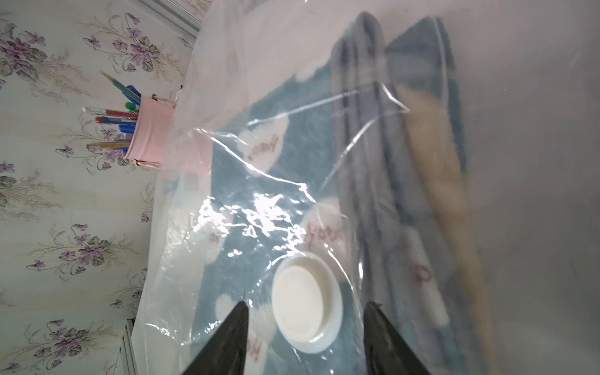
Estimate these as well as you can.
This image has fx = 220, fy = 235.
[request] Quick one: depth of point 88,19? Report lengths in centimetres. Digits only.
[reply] 44.6
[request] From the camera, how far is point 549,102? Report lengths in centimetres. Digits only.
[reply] 10.7
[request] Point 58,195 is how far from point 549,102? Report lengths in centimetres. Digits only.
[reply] 72.6
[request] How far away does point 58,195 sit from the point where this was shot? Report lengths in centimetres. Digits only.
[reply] 46.1
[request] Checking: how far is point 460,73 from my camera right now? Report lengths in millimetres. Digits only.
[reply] 126
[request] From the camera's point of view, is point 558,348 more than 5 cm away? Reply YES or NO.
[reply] YES
